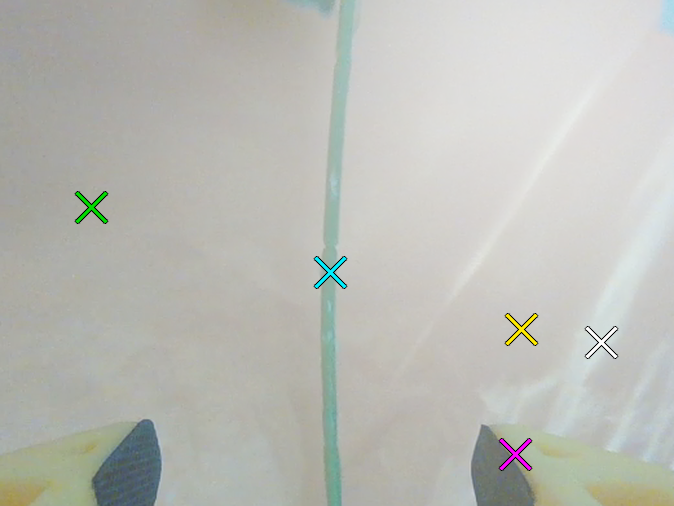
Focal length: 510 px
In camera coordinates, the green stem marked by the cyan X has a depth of 0.184 m.
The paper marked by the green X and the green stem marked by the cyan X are 0.083 m apart.
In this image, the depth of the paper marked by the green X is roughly 0.137 m.
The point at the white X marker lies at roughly 0.296 m from the camera.
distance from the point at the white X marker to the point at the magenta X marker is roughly 0.248 m
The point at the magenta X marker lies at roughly 0.081 m from the camera.
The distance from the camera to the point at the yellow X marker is 0.253 m.
